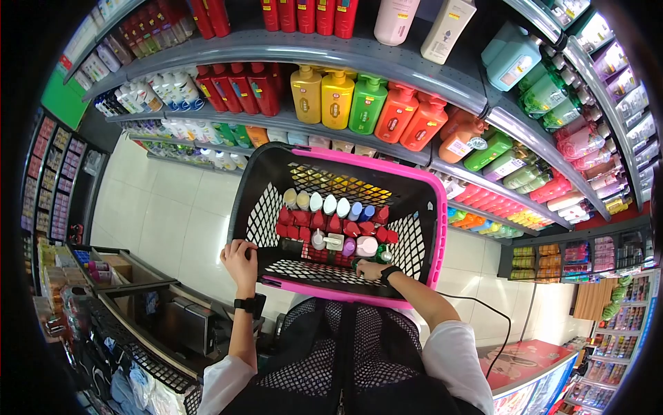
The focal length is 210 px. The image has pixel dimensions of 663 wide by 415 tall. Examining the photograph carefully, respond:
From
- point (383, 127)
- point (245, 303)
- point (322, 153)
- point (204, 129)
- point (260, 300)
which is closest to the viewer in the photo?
point (245, 303)

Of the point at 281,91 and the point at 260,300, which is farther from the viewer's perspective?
the point at 281,91

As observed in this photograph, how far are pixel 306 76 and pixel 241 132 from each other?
20.75 inches

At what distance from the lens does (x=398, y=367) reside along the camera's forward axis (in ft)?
0.755

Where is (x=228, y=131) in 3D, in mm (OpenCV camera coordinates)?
(-552, -393, 842)

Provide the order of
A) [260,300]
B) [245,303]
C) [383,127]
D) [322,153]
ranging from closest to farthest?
[245,303] < [260,300] < [322,153] < [383,127]

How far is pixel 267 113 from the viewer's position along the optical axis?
0.647m

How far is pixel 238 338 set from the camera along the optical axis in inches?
14.28

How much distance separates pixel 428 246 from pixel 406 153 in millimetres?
342

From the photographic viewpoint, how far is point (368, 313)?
430 mm

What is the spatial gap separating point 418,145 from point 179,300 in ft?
5.224

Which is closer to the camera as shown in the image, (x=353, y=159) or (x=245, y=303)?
(x=245, y=303)

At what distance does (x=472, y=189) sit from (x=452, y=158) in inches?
12.64

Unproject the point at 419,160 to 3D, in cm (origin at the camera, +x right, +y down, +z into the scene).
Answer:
(27.2, -19.7, 72.0)

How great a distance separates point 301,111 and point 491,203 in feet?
3.204

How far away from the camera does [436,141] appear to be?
27.65 inches

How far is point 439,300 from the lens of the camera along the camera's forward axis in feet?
1.195

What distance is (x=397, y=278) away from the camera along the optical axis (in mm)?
501

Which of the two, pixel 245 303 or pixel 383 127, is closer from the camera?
pixel 245 303

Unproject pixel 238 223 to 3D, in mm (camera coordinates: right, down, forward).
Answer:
(-281, 25, 514)

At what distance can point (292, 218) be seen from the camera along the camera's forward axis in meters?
0.736

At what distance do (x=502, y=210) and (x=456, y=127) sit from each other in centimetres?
68.8

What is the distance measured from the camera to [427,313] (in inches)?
14.70
